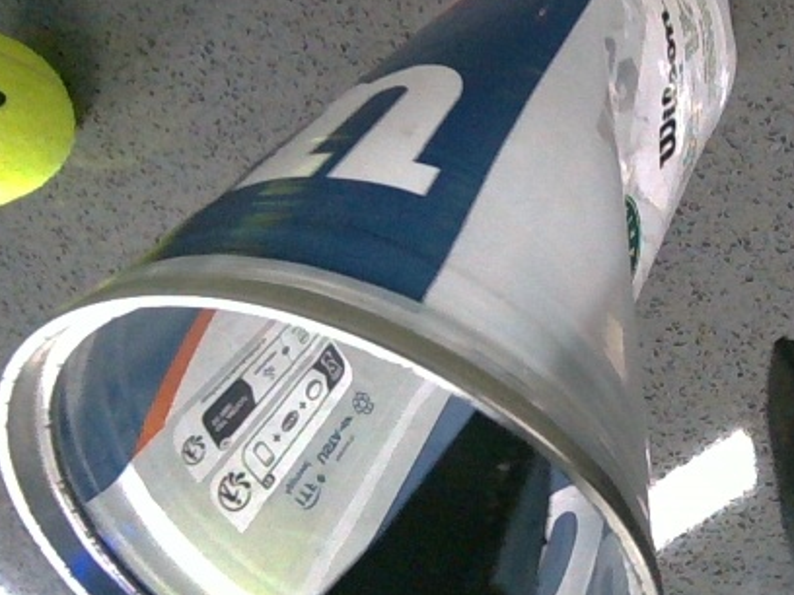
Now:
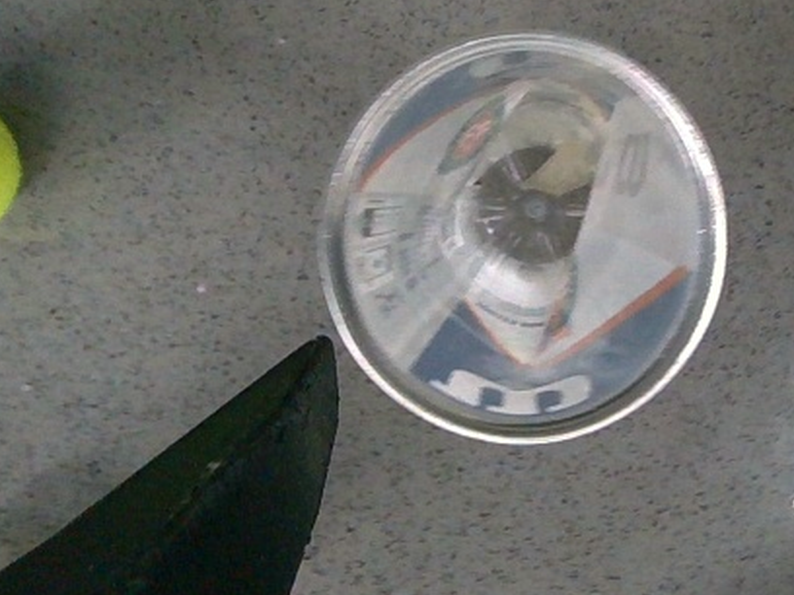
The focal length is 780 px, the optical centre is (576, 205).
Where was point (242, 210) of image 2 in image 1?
[305, 98]
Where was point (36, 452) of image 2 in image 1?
hidden
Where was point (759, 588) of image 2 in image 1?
out of view
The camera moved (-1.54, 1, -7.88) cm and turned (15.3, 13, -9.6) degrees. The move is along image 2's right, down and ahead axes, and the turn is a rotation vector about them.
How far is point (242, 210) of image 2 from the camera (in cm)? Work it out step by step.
In image 1: (305, 98)
Lens distortion: small
Corrected for the turn = (305, 98) rotated by (-15.3, -13, 9.6) degrees = (96, 243)
Parallax in x = 96 - 242 = -146 px
Pixels from centre = 96 - 576 = -480 px
Depth = (focal length · move right - pixels from centre · move ahead) / parallax = (780 · (-1.54) - (-480) · (-7.88)) / (-146) = (-1201.2 - 3782.4) / (-146) = -4983.6 / (-146) = 34.1 cm
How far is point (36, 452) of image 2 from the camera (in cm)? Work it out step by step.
In image 1: hidden, so can't triangulate
Depth ≈ 33.9 cm
